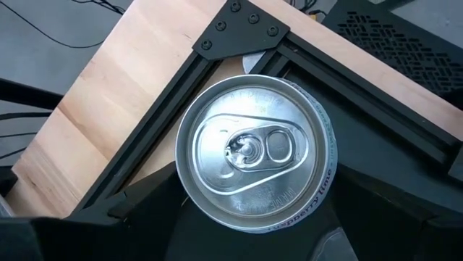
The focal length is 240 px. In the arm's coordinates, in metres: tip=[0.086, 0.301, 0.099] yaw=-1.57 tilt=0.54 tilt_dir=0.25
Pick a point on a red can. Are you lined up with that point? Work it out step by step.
Red can: at (255, 154)
Spot straight below the gripper: (255, 173)
Gap right in the picture: about 0.001 m
Gap up in the picture: about 0.007 m
Picture right, in the arm's axes = (cos(yaw), sin(yaw)) = (cos(-1.57), sin(-1.57)) = (0.001, -1.000)
Picture up, in the arm's axes = (-sin(yaw), cos(yaw)) = (1.000, 0.001)
Move = gap right * picture right + gap up * picture up = 0.001 * (0.001, -1.000) + 0.007 * (1.000, 0.001) = (0.007, -0.001) m
New position = tip + move = (0.086, 0.301) + (0.007, -0.001) = (0.093, 0.300) m
Length of the move = sqrt(0.007^2 + (-0.001)^2) = 0.007 m
Lined up (within 0.02 m)? 0.007 < 0.02, so yes
